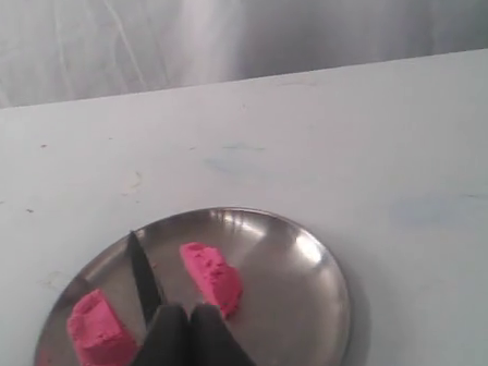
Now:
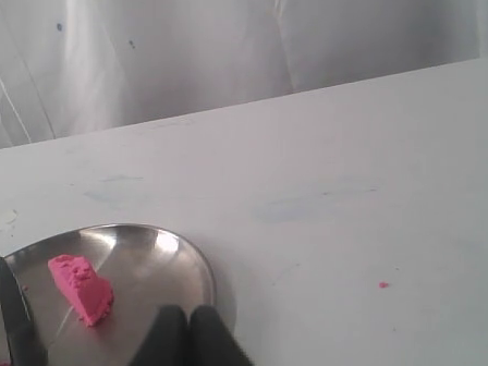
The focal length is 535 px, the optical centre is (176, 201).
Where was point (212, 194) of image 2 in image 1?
[342, 178]
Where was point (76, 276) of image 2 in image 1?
[211, 271]
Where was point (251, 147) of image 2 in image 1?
[385, 122]
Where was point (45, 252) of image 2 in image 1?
[173, 229]
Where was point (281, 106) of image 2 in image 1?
[421, 68]
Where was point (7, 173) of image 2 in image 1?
[125, 125]
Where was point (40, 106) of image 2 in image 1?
[156, 48]
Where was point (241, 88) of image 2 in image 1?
[374, 39]
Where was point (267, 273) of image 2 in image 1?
[404, 287]
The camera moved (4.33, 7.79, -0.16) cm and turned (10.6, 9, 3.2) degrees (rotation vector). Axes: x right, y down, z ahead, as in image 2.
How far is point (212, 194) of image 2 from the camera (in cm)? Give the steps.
Match in image 1: (342, 178)
Lens distortion: small
Corrected for the turn = (342, 178) rotated by (-10.6, -9, -3.2) degrees = (255, 270)
Shift in y = 270 - 194 = 76 px
Pixels from centre = 270 - 201 = 69 px
Depth = (focal length × move down - pixels from centre × move ahead) / shift = (535 × 7.79 - 69 × (-0.16)) / 76 = (4167.65 - (-11.04)) / 76 = 4178.69 / 76 = 55.0 cm
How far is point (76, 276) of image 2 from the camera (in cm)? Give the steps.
Match in image 1: (211, 271)
Lens distortion: small
Corrected for the turn = (211, 271) rotated by (-10.6, -9, -3.2) degrees = (133, 376)
Shift in y = 376 - 276 = 100 px
Pixels from centre = 376 - 201 = 175 px
Depth = (focal length × move down - pixels from centre × move ahead) / shift = (535 × 7.79 - 175 × (-0.16)) / 100 = (4167.65 - (-28)) / 100 = 4195.65 / 100 = 42.0 cm
